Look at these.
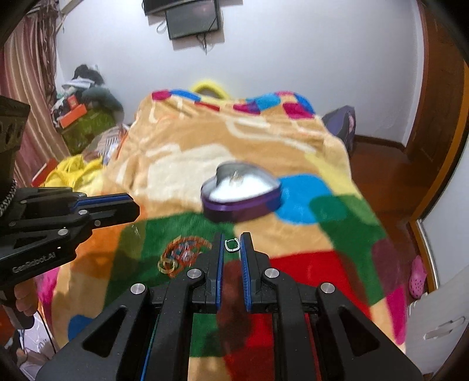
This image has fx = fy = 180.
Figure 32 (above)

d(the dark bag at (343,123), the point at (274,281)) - 141.4 cm
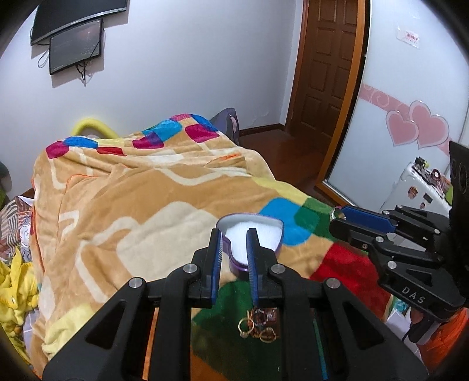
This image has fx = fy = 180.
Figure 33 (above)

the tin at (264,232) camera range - 26.4 cm
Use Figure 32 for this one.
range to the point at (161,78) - 125.4 cm
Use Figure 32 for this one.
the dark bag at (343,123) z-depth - 107.0 cm
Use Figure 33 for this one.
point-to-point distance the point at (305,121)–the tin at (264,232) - 194.0 cm
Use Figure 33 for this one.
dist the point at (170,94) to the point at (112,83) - 47.4 cm
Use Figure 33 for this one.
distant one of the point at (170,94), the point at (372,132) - The point at (170,94)
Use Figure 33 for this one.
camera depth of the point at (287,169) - 150.7 cm
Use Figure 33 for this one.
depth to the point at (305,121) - 184.1 cm
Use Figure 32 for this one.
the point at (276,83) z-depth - 119.5 cm
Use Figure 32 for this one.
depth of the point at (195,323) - 13.1 cm
